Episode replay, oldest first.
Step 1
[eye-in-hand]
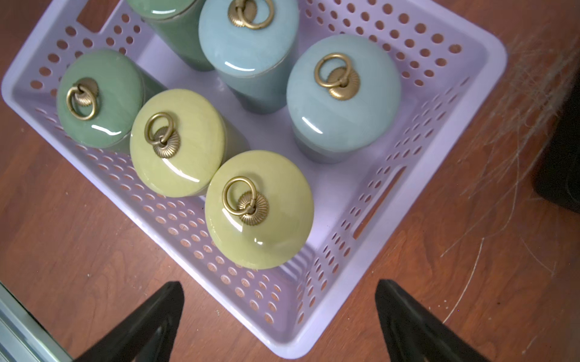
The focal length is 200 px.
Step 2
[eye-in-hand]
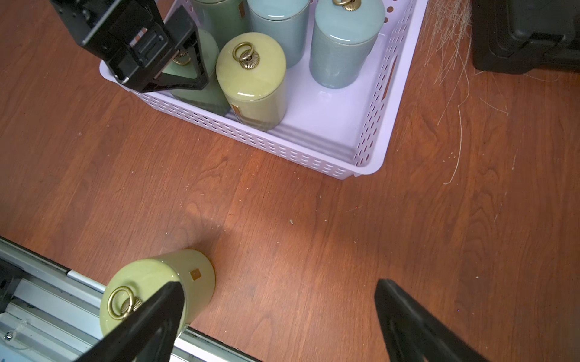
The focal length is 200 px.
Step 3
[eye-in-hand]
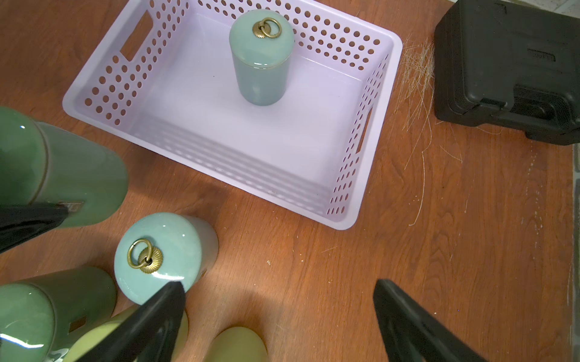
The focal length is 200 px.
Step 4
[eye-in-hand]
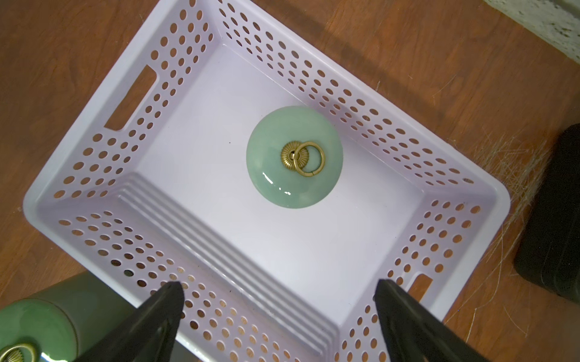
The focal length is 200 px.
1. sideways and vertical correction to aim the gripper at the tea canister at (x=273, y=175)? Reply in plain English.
You point straight at the tea canister at (x=273, y=175) after moving 0.7 cm left and 1.8 cm up.
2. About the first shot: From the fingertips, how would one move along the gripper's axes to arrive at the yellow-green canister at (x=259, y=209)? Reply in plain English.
The end effector reaches the yellow-green canister at (x=259, y=209) with its fingertips after moving 1.4 cm left, 1.4 cm up and 4.4 cm forward.
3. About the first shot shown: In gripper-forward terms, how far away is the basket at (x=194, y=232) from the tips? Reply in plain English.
Counting only the direction the gripper points, the basket at (x=194, y=232) is ahead of the jaw tips by 8.2 cm.
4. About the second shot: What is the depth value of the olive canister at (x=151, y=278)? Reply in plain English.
The distance between the camera and the olive canister at (x=151, y=278) comes out to 18.2 cm.
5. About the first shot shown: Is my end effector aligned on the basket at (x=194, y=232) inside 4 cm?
Nope.
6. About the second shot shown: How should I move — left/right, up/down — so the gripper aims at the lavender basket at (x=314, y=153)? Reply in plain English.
Aiming the tool tip at the lavender basket at (x=314, y=153) without moving forward requires 3.3 cm right and 1.7 cm up.
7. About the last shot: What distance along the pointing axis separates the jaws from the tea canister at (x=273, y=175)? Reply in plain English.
Along the tool axis, the tea canister at (x=273, y=175) sits beyond the tool tip by 8.1 cm.
